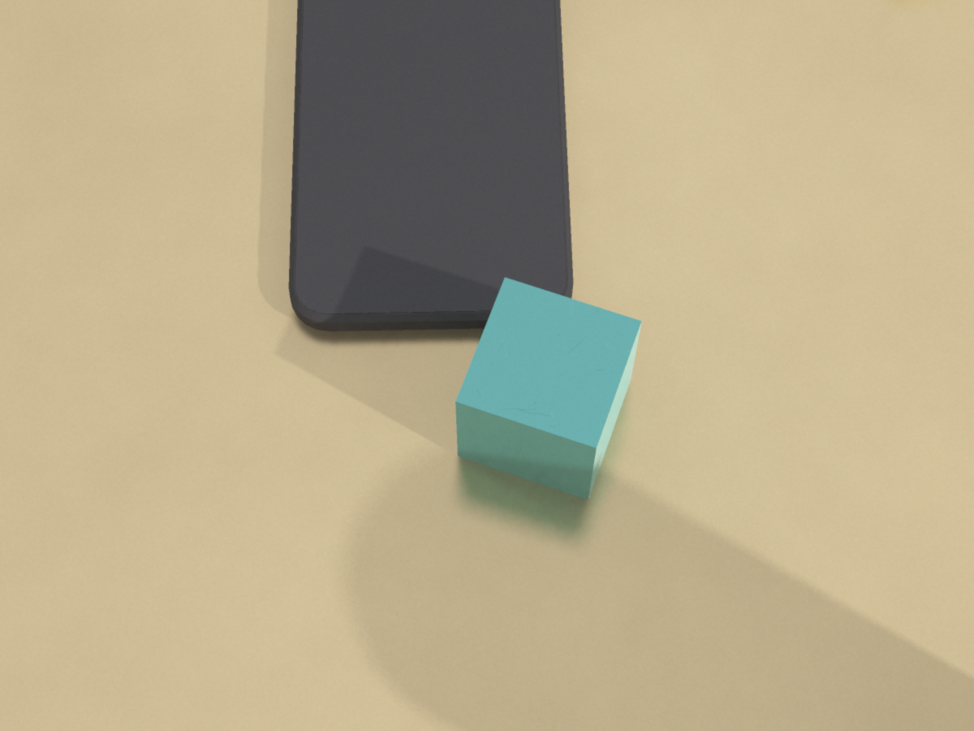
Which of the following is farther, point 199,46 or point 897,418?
point 199,46

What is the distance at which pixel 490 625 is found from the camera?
0.427 meters

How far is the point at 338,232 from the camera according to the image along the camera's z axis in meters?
0.465

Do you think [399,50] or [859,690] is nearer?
[859,690]

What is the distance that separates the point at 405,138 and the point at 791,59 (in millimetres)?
117

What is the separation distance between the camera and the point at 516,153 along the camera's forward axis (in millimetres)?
475

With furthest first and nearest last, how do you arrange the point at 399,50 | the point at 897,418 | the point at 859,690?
the point at 399,50, the point at 897,418, the point at 859,690

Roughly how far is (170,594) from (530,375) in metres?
0.107

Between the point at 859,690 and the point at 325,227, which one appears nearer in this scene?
the point at 859,690

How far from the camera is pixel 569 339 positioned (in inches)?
16.55

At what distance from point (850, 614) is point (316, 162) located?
18.8cm

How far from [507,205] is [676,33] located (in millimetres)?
81

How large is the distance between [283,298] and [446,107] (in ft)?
0.236

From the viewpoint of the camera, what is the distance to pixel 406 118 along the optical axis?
480 millimetres

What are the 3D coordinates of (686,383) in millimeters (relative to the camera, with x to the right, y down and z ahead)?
(53, 5, 455)

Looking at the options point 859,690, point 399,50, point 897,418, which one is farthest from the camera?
point 399,50

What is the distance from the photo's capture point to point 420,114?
48.0 cm

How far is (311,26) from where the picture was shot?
49.3 centimetres

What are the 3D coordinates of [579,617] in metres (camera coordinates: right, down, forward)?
(0.023, 0.063, 0.428)

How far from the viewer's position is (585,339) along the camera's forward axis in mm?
421

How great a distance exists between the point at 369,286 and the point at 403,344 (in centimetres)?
1.8

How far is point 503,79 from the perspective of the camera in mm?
485

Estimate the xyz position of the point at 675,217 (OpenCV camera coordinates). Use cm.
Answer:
(5.3, -4.1, 47.6)
